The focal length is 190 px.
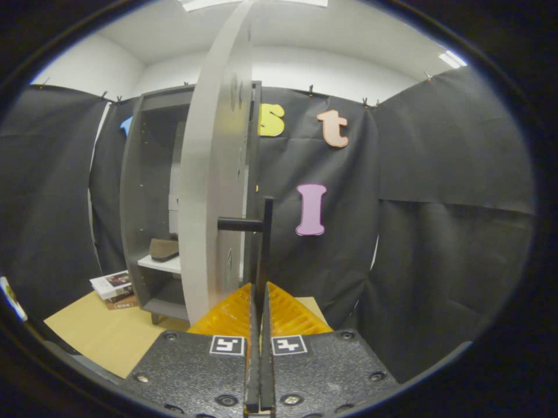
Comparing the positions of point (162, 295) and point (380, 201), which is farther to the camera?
point (380, 201)

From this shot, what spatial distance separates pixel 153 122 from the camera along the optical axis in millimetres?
472

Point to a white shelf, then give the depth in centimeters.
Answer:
(167, 266), 46.8 centimeters

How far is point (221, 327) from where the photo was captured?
0.074 metres

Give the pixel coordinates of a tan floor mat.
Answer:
(106, 337)

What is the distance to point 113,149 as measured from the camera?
2.463 ft

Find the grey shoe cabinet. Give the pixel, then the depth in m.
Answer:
[140, 191], 0.489 m

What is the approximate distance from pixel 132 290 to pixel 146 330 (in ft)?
0.805

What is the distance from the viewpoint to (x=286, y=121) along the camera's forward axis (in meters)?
0.914

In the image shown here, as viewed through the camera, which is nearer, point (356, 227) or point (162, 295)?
point (162, 295)

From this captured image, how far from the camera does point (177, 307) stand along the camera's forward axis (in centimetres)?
50.3

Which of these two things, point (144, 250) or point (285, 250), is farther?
point (285, 250)

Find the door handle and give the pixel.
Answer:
[264,244]

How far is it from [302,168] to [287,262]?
0.572 meters

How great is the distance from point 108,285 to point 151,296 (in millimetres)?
249

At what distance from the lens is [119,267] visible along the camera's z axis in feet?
2.574

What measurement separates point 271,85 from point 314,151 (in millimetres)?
585

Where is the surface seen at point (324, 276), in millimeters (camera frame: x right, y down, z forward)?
(272, 438, 994)

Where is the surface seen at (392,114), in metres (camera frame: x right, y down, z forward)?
(0.648, -0.590, 0.753)

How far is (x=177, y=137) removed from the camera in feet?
2.113

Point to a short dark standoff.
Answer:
(238,224)

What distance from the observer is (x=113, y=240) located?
2.527 ft
